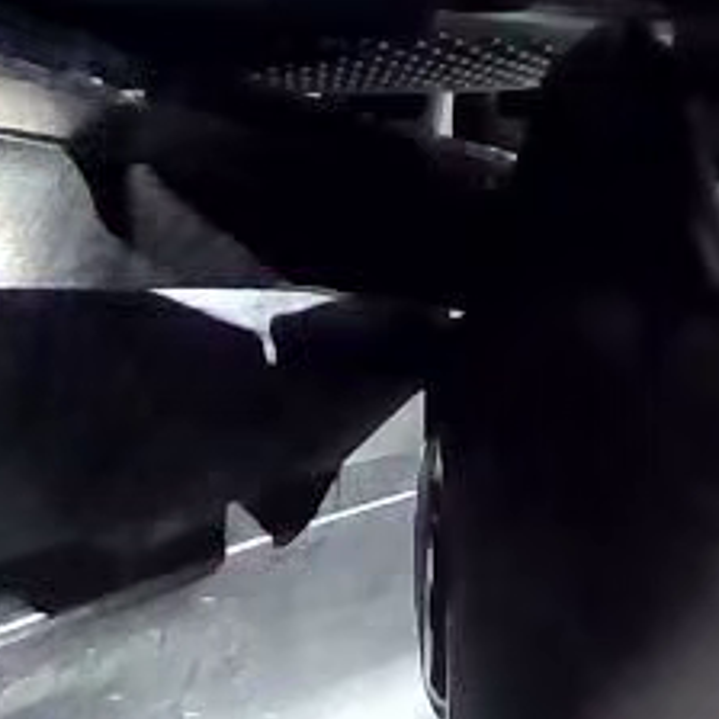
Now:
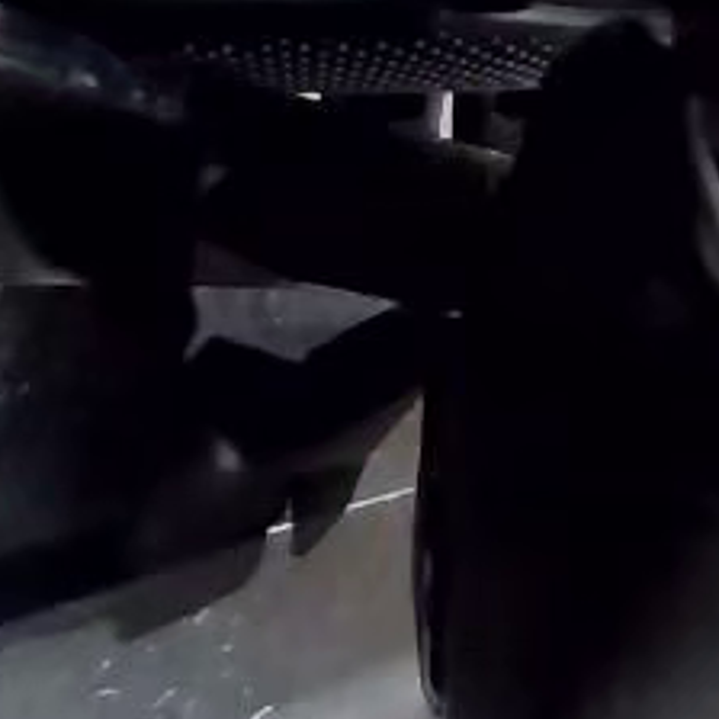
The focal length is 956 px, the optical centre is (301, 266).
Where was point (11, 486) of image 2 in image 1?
on the gripper
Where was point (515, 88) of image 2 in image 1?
on the gripper
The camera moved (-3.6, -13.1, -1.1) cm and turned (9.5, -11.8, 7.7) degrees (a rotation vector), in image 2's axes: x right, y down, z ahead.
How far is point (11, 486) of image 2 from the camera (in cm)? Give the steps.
Match in image 1: it moves with the camera, so can't triangulate
Estimated depth ~ 8.9 cm
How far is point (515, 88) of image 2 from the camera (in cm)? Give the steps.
Match in image 1: it moves with the camera, so can't triangulate
Estimated depth ~ 8.5 cm
